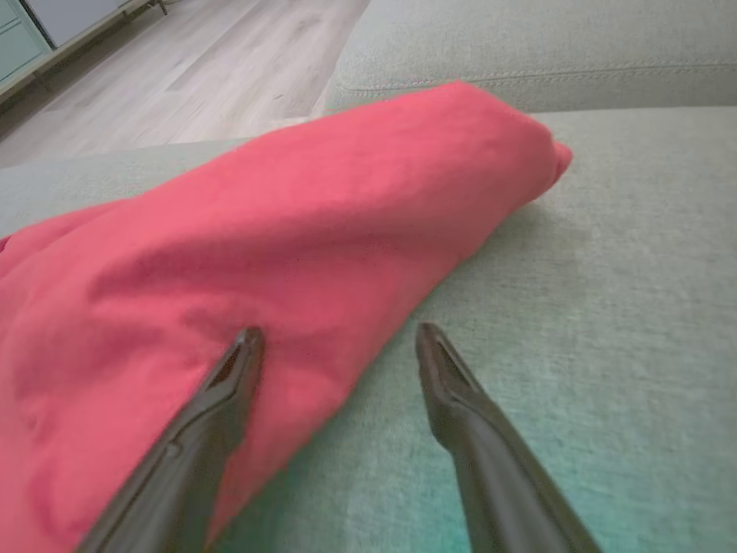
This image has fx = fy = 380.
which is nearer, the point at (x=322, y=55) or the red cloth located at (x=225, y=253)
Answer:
red cloth located at (x=225, y=253)
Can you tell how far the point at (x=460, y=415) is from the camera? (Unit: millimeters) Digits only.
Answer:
78
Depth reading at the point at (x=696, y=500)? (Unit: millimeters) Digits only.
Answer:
95
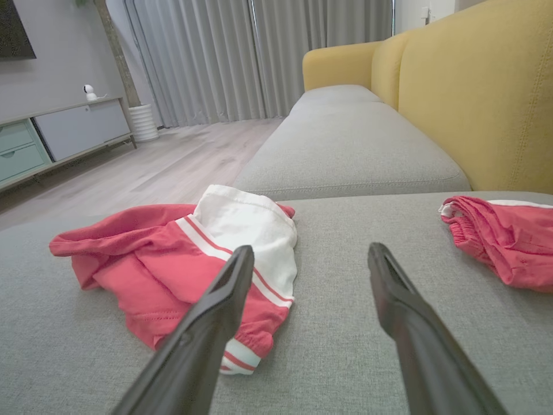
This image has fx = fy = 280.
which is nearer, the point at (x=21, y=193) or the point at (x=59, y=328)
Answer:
point at (x=59, y=328)
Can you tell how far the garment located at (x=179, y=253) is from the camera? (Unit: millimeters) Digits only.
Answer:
274
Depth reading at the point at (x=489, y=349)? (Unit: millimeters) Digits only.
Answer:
177
